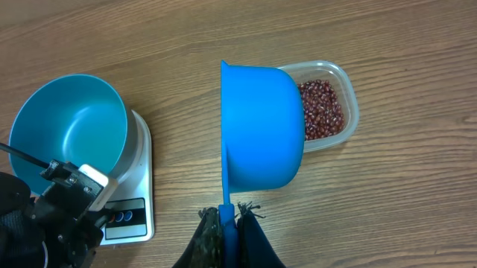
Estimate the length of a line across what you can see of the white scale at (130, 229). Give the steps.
Actual size ~ 19.3 cm
Opposite edges: (127, 241), (139, 116)
Size in pixels = sqrt((139 - 127)**2 + (241 - 116)**2) = 126 px
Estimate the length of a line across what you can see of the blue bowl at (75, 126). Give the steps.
Actual size ~ 16.7 cm
Opposite edges: (21, 108), (136, 133)
Size in pixels = sqrt((136 - 21)**2 + (133 - 108)**2) = 118 px
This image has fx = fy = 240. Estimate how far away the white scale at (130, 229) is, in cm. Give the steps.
Distance from the camera = focal length * actual size / size in pixels = 240 * 19.3 / 126 = 36.8 cm
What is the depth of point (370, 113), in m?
0.366
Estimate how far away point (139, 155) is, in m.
0.369
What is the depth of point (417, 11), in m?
0.400
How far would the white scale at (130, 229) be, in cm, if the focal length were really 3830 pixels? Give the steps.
Distance from the camera = focal length * actual size / size in pixels = 3830 * 19.3 / 126 = 586.7 cm
